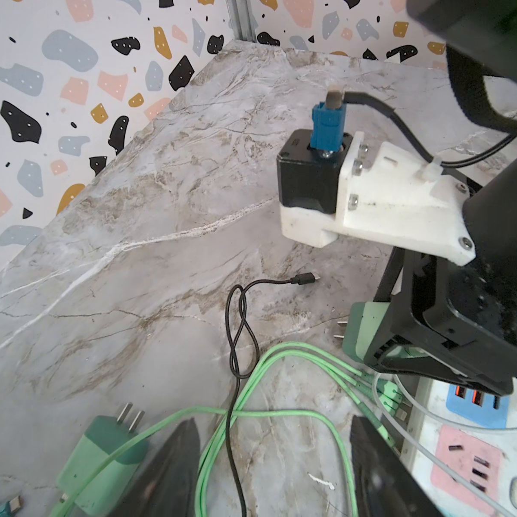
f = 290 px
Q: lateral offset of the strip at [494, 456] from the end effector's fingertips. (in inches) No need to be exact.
For the fingers to line up with the strip at [494, 456], the hand should shift 5 in to the right.

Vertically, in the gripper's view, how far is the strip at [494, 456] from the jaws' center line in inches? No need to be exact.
To line the gripper up with the strip at [494, 456] in its own frame, it must move 3 in down.

